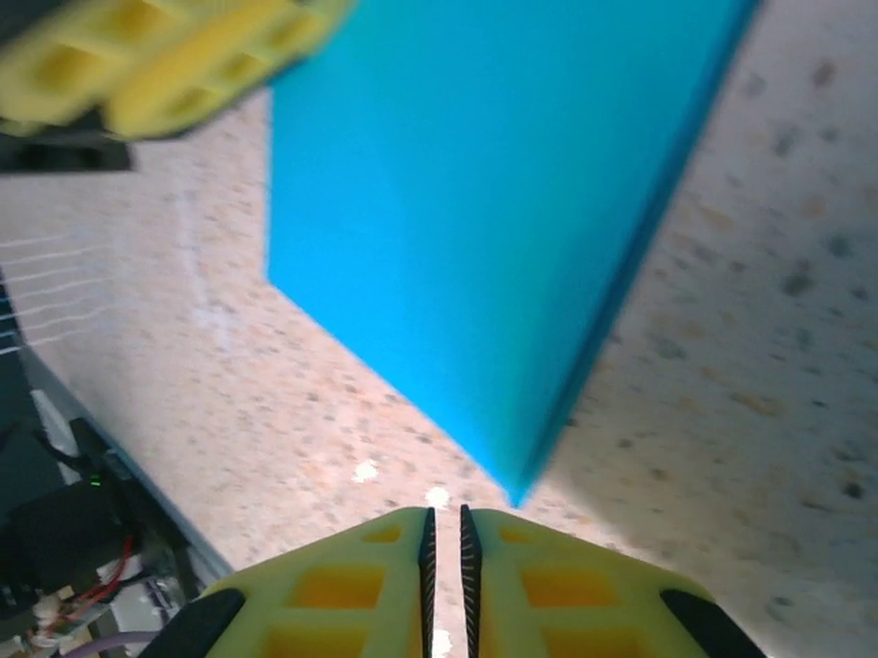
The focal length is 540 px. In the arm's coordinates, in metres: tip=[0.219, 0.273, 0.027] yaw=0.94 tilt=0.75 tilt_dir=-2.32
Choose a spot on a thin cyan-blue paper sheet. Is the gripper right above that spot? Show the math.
Thin cyan-blue paper sheet: at (480, 154)
Going straight down, the gripper lands at: (519, 478)
Offset right in the picture ≈ -0.009 m
Offset up in the picture ≈ 0.062 m
Picture right, in the arm's axes = (cos(yaw), sin(yaw)) = (cos(0.94), sin(0.94)) = (0.590, 0.808)
Picture up, in the arm's axes = (-sin(yaw), cos(yaw)) = (-0.808, 0.590)
Move = offset right × picture right + offset up × picture up = -0.009 × (0.590, 0.808) + 0.062 × (-0.808, 0.590) = (-0.055, 0.029) m
Target = tip + move = (0.219, 0.273) + (-0.055, 0.029) = (0.164, 0.302) m
Distance to move = √((-0.055)² + 0.029²) = 0.062 m
Lined up (within 0.02 m)? 0.062 ≥ 0.02, so no
